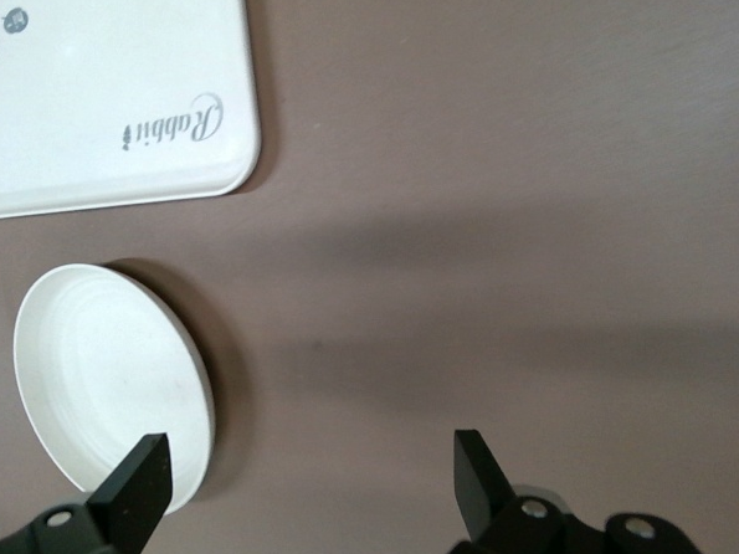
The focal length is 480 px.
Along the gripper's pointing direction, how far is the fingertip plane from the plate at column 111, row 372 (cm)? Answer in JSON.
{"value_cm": 21.3}

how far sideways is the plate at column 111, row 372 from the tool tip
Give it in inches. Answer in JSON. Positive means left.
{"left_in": 6.8}

